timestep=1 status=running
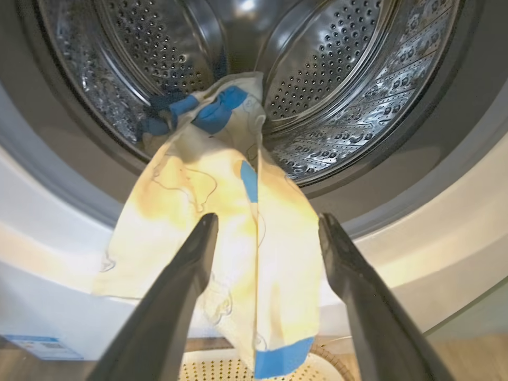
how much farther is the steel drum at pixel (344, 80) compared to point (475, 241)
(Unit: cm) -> The steel drum at pixel (344, 80) is farther from the camera than point (475, 241) by 25.4 cm.
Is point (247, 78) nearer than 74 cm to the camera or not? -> Yes
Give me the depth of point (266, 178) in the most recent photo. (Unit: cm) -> In camera coordinates, point (266, 178) in the most recent photo has a depth of 24.2 cm.
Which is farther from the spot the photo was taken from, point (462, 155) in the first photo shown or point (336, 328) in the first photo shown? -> Of the pair point (462, 155) in the first photo shown and point (336, 328) in the first photo shown, the one farther out is point (336, 328) in the first photo shown.
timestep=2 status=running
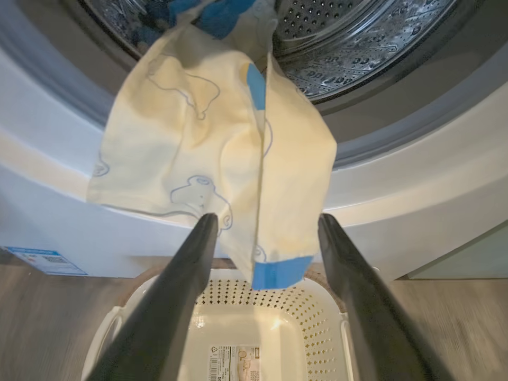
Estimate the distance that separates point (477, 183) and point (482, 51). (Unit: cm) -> Going straight from point (477, 183) to point (482, 51) covers 12.0 cm.
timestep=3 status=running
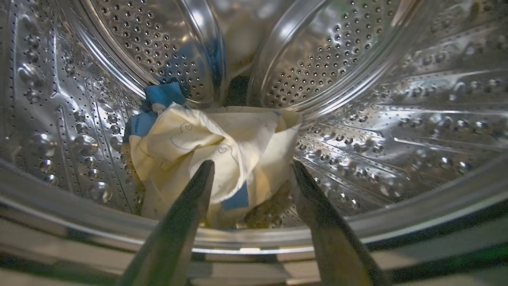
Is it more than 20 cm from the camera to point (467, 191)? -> No
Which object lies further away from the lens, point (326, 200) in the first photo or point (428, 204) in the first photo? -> Of point (326, 200) in the first photo and point (428, 204) in the first photo, the one with the larger depth is point (326, 200) in the first photo.
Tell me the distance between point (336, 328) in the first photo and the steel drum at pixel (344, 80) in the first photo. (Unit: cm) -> The 3D distance between point (336, 328) in the first photo and the steel drum at pixel (344, 80) in the first photo comes to 42.3 cm.
